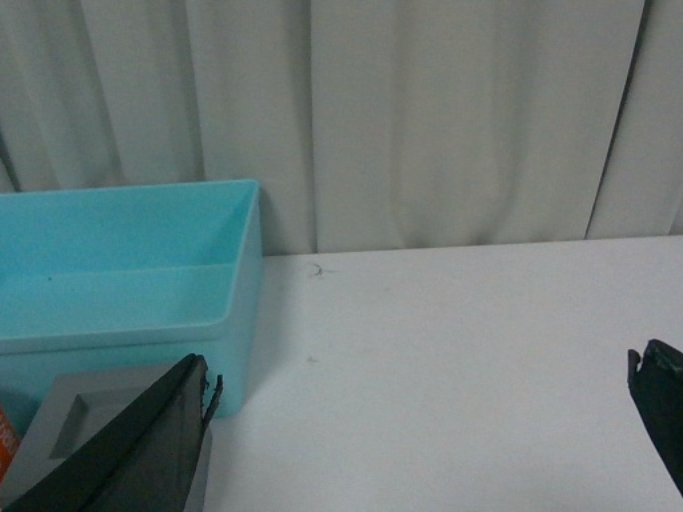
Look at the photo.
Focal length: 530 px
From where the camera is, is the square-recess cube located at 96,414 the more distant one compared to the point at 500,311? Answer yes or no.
no
